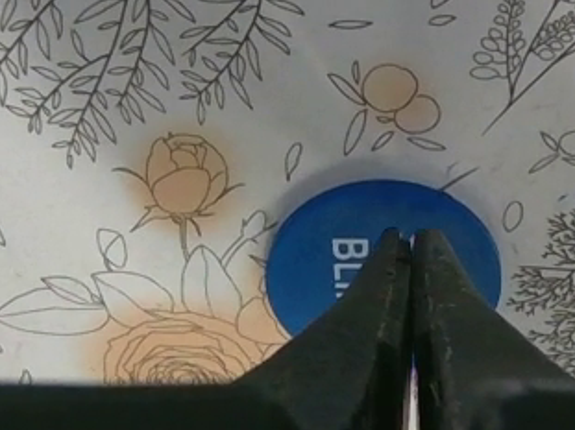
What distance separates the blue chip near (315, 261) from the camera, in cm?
16.4 centimetres

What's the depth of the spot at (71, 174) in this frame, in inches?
6.4 inches

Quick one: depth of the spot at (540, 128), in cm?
14.4 centimetres

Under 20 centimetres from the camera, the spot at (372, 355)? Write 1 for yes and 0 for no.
1

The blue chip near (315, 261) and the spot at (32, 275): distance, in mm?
61 millimetres

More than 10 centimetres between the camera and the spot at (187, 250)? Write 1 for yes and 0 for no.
1

